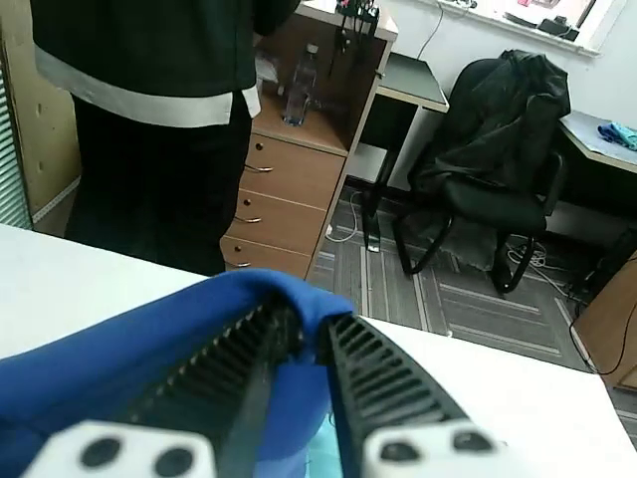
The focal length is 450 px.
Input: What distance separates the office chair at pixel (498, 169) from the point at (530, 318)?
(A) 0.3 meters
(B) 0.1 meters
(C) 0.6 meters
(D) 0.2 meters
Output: C
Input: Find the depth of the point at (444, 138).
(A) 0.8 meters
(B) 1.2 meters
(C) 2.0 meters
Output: C
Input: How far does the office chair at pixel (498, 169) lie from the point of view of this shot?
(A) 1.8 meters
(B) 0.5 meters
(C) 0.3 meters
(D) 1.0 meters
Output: A
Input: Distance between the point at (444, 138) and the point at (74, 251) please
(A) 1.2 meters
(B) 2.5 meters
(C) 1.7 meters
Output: C
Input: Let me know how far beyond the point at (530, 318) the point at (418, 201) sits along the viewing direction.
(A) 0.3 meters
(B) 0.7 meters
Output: A
